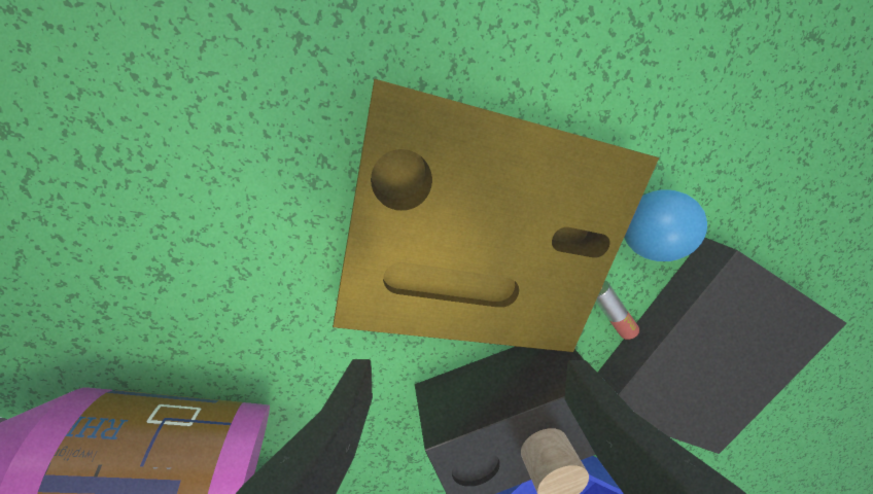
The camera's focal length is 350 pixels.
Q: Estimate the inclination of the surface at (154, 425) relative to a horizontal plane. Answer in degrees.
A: 80 deg
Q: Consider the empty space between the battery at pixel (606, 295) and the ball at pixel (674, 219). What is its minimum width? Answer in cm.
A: 2.7 centimeters
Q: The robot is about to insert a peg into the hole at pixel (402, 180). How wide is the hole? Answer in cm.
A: 2.9 centimeters
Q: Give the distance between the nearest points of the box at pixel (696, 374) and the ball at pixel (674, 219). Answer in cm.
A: 3.6 centimeters
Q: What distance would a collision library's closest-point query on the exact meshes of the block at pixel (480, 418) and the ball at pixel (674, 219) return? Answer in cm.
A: 7.3 centimeters
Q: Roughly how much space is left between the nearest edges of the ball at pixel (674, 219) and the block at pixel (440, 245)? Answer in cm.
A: 0.8 centimeters
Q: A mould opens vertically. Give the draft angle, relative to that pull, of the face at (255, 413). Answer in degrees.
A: 16 deg
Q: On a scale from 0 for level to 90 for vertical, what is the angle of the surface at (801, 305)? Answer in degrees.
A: 0 deg
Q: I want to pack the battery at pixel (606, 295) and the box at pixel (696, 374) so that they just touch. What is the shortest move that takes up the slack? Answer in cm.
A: 0.6 centimeters
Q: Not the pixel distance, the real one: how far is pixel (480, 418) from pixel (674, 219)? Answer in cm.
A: 15.7 centimeters
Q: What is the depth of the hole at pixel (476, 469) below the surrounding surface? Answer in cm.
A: 0.3 centimeters
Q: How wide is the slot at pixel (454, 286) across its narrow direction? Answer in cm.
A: 1.9 centimeters
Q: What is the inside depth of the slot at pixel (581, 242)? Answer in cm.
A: 2.2 centimeters
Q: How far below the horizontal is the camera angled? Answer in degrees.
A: 66 deg
